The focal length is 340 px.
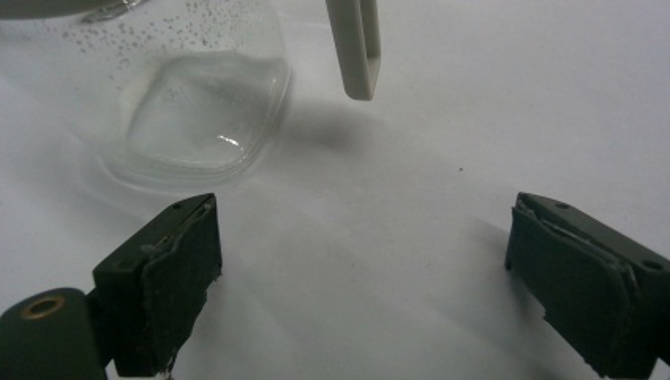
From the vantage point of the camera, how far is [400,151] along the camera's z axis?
0.125 m

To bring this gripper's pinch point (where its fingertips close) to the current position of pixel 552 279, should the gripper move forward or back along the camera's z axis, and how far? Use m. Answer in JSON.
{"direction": "back", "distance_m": 0.041}

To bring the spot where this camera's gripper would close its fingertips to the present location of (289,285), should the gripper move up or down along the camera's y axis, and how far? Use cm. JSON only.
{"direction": "down", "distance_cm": 2.3}

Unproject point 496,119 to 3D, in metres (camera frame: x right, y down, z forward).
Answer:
(0.060, -0.026, 0.127)

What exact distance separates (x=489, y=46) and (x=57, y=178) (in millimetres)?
187

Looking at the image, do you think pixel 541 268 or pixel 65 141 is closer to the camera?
pixel 541 268

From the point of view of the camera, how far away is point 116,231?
0.123 metres

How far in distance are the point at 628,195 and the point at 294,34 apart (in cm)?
14.7

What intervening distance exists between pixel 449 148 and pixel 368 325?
6.7 cm

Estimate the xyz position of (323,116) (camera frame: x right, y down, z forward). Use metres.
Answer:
(-0.004, -0.029, 0.137)

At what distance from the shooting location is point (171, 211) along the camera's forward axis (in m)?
0.081

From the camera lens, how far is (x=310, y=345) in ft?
0.319

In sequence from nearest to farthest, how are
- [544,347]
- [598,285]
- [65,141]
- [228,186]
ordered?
[598,285], [544,347], [228,186], [65,141]

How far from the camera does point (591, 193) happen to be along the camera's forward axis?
10.9cm

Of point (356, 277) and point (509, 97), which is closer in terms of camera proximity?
point (356, 277)

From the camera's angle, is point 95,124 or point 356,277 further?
point 95,124

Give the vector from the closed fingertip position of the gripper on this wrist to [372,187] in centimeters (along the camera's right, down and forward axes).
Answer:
(0.4, -0.7, 0.7)

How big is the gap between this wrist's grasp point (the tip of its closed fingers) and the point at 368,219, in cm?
0.4

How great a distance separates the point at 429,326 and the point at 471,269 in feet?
0.069

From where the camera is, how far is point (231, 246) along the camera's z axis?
11.5cm

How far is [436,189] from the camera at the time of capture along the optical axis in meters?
0.116

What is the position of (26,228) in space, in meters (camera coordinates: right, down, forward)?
(-0.116, 0.015, 0.128)

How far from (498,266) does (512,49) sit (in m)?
0.095

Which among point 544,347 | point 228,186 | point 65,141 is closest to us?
point 544,347

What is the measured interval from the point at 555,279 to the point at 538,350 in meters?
0.032

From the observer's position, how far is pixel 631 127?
0.389 ft

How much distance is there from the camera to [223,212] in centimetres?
12.1
